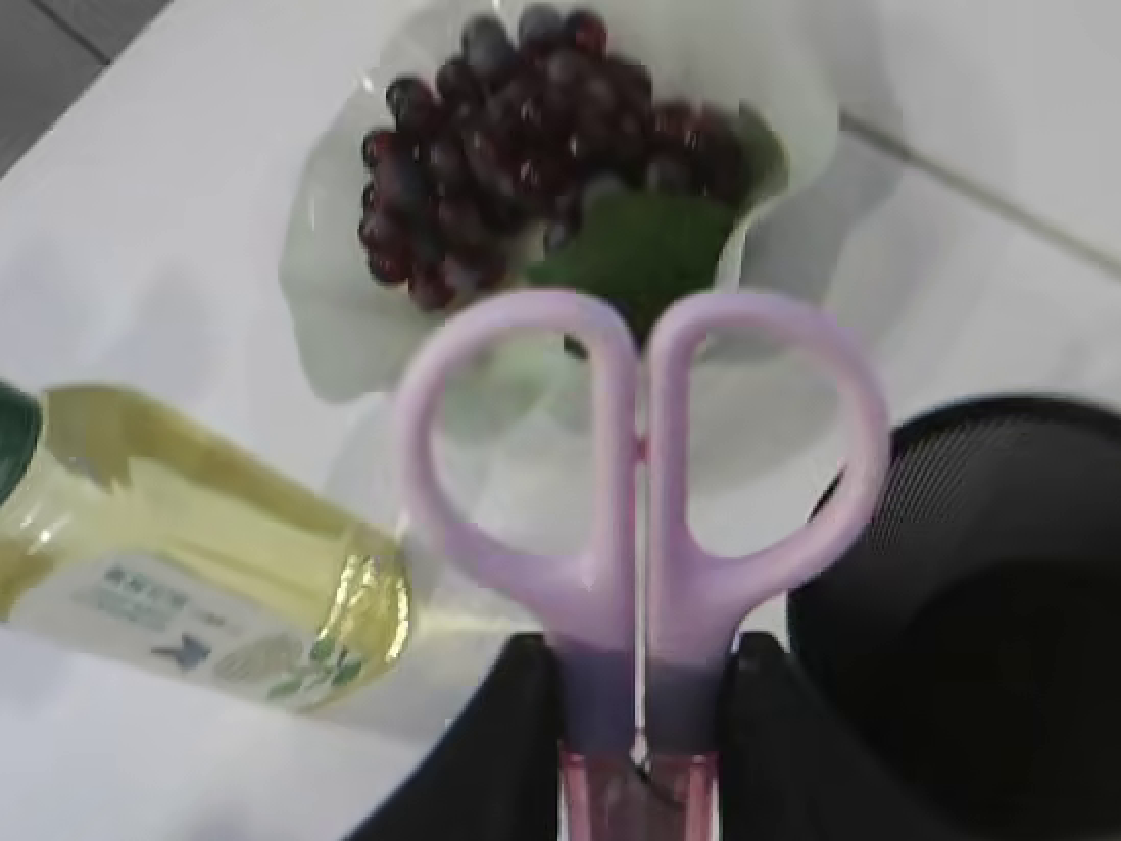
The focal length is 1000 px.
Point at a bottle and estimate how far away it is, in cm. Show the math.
Pixel: (174, 564)
Opposite edges: (161, 672), (250, 457)
Apparent size = √((250 − 161)² + (672 − 457)²) = 233 px
Physical size ≈ 6.8 cm
Depth = focal length × physical size / apparent size = 1000 × 6.8 / 233 = 29.2 cm
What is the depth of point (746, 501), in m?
0.334
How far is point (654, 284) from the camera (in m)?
0.339
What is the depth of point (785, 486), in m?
0.330
